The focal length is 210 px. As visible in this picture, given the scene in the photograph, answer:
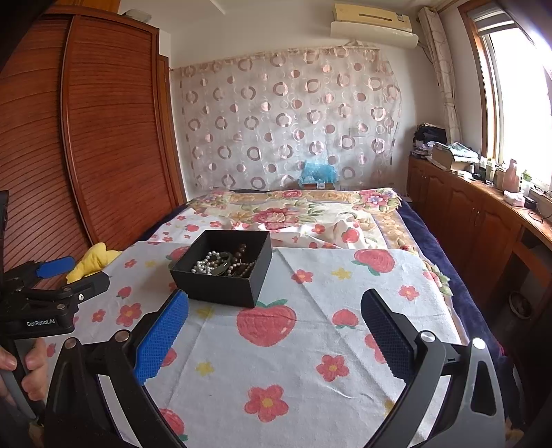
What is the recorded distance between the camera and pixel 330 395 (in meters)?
0.165

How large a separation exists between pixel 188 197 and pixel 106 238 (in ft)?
5.516

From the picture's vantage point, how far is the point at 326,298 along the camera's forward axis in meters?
0.292

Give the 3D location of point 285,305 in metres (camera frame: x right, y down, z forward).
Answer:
(0.015, 0.103, 0.289)

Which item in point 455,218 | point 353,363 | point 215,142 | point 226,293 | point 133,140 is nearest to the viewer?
point 353,363

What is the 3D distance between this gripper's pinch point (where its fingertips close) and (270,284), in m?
0.208

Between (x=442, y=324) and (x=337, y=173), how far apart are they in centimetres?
200.6

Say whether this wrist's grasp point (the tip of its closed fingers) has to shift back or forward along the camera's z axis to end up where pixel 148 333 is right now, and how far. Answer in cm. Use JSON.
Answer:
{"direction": "back", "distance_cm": 6.4}

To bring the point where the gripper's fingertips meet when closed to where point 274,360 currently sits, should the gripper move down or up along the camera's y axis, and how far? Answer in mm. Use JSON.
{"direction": "down", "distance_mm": 110}

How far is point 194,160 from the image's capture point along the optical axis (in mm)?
2162

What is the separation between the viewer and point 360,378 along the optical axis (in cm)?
17.6

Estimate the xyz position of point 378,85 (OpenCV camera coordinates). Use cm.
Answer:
(99.8, -141.7, 150.0)

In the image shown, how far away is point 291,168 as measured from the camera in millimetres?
2094

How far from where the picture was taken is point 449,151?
42.82 inches

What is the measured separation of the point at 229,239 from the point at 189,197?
2.251 meters

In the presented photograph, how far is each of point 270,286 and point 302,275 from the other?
0.187ft

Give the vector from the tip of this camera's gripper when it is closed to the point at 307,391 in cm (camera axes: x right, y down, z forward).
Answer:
(3.3, 12.8, 4.4)

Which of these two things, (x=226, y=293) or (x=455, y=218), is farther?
(x=455, y=218)

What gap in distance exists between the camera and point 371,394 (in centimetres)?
15.5

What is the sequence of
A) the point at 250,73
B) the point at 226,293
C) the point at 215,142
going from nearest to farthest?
1. the point at 226,293
2. the point at 250,73
3. the point at 215,142

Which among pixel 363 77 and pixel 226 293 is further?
pixel 363 77

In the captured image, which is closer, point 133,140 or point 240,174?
point 133,140

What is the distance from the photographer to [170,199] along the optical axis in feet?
4.389

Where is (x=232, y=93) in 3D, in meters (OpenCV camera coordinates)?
(-0.422, -1.391, 1.771)

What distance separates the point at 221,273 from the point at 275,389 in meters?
0.207

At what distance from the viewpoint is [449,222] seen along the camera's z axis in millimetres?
1188

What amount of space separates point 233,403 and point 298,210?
3.770 ft
